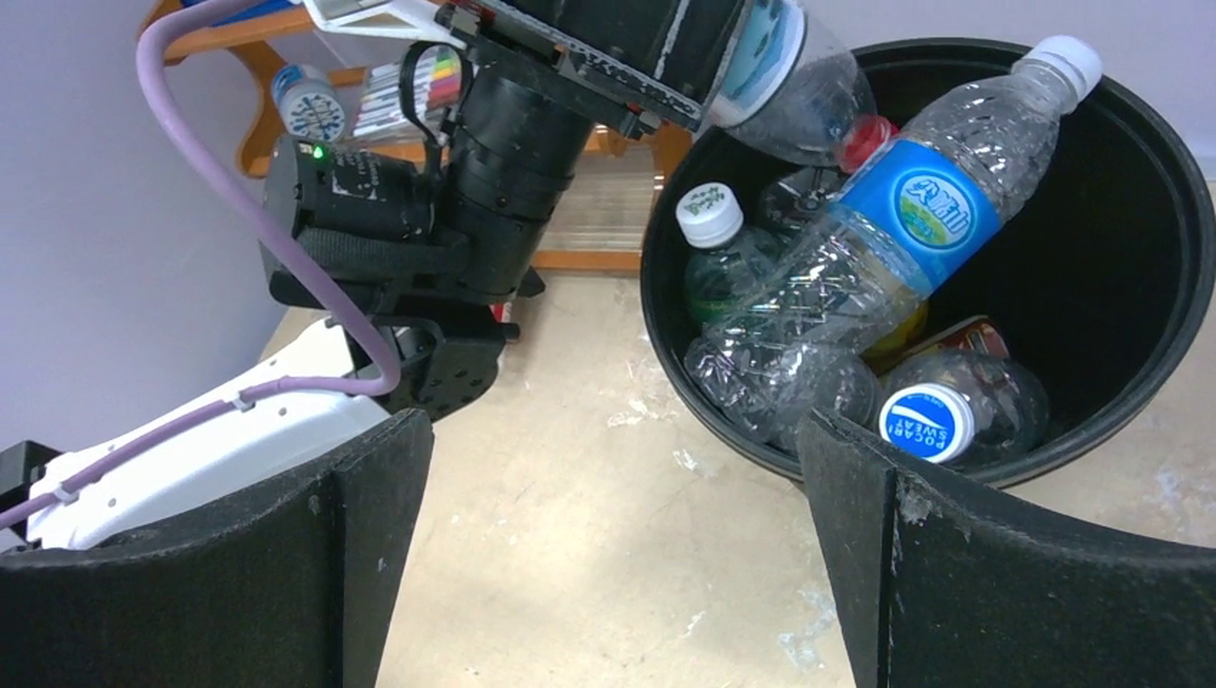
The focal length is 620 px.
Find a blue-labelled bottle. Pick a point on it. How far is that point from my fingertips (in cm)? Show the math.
Where the fingertips would meet: at (613, 418), depth ≈ 15.0 cm
Blue-labelled bottle: at (927, 201), depth ≈ 25.6 cm
Ahead = object depth − fingertip depth = 25.6 − 15.0 = 10.6 cm
Right of the fingertips ≈ 12.9 cm
Down from the fingertips ≈ -7.9 cm
Straight-line distance = √(ahead² + right² + down²) = √(10.6² + 12.9² + (-7.9)²) = 18.5 cm
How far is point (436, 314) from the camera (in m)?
0.300
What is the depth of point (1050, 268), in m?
0.352
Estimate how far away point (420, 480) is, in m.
0.145
